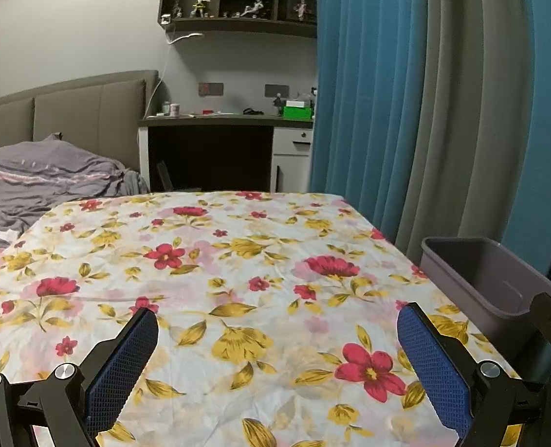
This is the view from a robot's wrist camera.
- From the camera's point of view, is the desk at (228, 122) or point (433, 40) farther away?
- the desk at (228, 122)
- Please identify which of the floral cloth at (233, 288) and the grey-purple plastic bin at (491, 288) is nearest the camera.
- the floral cloth
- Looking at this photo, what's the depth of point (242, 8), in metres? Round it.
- 1.52 meters
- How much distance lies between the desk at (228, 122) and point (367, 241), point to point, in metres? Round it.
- 1.13 meters
